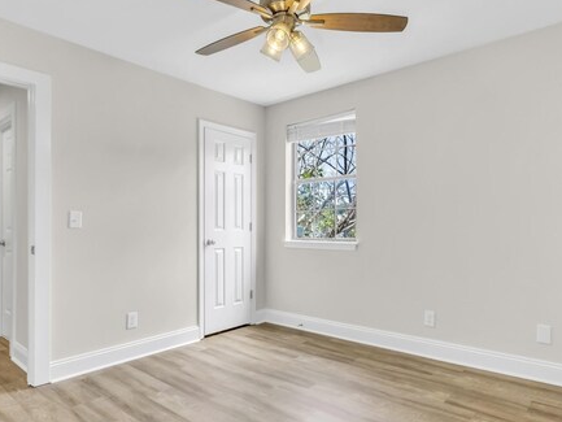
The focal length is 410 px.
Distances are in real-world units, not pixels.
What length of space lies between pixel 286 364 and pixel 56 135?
2456 millimetres

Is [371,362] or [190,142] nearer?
[371,362]

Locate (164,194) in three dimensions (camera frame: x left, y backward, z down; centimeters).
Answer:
(105, -373, -15)

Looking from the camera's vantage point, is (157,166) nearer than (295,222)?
Yes

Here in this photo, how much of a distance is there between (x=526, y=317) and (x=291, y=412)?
1813 mm

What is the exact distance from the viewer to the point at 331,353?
3486 millimetres

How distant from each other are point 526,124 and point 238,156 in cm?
272

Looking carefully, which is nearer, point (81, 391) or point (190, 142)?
point (81, 391)

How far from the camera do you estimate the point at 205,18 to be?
2747 mm

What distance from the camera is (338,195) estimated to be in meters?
4.17

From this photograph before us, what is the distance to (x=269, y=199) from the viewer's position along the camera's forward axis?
15.4ft

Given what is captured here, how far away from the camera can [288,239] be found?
14.8ft

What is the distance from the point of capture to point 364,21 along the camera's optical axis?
218 cm

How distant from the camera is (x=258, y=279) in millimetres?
4641

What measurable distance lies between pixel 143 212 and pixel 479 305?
9.38 ft

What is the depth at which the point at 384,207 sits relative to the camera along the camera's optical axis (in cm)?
364

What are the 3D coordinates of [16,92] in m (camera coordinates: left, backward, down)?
(2.23, -3.56, -0.99)

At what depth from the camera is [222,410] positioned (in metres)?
2.45

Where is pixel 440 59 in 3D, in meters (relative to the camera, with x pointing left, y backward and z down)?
(-1.31, -3.32, -1.24)

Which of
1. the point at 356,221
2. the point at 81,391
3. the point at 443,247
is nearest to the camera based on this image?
the point at 81,391

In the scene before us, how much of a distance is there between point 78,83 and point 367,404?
3093 mm

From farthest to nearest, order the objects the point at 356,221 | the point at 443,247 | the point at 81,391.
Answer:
1. the point at 356,221
2. the point at 443,247
3. the point at 81,391

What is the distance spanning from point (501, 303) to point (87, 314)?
3.15 meters
